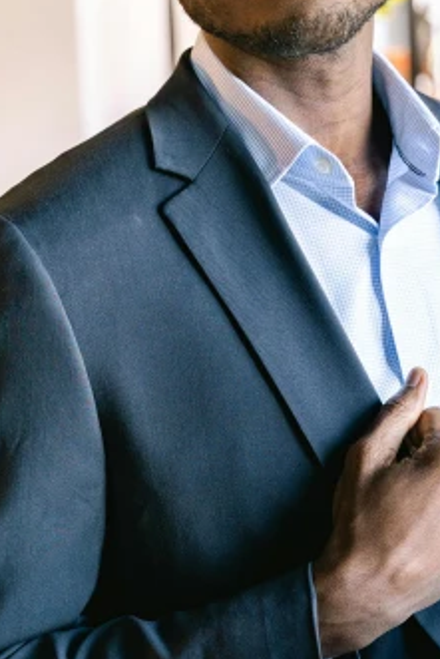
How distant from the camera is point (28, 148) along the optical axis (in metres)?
4.58

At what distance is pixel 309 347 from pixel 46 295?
182mm

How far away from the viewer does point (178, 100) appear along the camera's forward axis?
1.28 metres

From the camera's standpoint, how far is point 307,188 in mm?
1289

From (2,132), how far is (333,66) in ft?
11.1

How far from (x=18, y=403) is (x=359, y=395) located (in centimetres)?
23

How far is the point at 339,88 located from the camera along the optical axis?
132cm

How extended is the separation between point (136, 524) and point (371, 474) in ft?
0.55

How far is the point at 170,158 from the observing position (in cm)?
123

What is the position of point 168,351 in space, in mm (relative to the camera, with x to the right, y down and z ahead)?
(-35, 15, 1174)

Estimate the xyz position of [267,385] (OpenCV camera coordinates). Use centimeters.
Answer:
(3, 4, 118)

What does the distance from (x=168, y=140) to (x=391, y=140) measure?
22 centimetres

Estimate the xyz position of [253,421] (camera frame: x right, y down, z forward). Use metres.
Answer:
(0.02, 0.06, 1.17)

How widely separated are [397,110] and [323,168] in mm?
123

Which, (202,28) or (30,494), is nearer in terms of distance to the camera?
(30,494)

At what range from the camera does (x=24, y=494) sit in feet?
3.71

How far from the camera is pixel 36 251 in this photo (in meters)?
1.15

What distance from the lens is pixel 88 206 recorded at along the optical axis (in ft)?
3.90

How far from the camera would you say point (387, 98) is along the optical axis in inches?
54.7
